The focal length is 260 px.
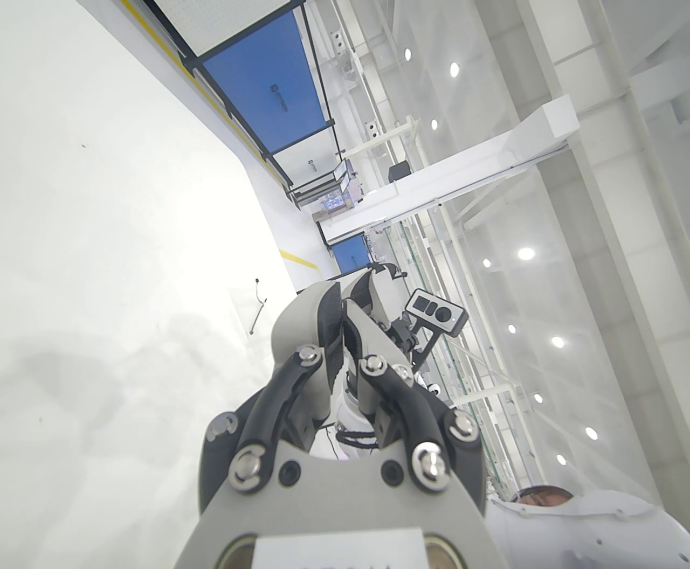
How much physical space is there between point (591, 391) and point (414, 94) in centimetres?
564.4

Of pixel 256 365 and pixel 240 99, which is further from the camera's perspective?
pixel 240 99

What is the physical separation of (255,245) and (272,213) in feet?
7.983

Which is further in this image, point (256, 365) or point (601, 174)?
point (601, 174)

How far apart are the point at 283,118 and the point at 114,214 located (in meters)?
3.169

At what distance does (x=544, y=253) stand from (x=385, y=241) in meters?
2.917

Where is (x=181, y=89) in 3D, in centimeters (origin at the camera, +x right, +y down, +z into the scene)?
(-115.0, -150.9, 169.6)

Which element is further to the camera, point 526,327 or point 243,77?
point 526,327

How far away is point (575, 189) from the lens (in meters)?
2.693

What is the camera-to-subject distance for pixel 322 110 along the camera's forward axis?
274.0 cm

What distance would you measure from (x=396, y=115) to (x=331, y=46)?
1.621 metres

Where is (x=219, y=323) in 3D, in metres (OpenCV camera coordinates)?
(-0.161, 0.028, 0.313)

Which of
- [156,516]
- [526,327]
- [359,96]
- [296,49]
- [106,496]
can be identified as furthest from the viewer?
[359,96]

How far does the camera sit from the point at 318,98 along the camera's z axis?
2.583m

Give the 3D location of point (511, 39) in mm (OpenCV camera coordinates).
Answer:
(1938, -3045, 2707)

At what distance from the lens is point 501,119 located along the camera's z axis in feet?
10.249

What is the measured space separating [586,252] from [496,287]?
156.3 cm

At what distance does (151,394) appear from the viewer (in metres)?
0.200

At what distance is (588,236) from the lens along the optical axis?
8.876ft

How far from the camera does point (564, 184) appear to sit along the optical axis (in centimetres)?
278.6

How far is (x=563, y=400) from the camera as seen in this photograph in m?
3.677

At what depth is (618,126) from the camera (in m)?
2.026

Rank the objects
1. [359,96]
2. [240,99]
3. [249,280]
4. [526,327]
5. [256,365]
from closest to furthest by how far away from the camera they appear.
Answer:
[256,365], [249,280], [240,99], [526,327], [359,96]
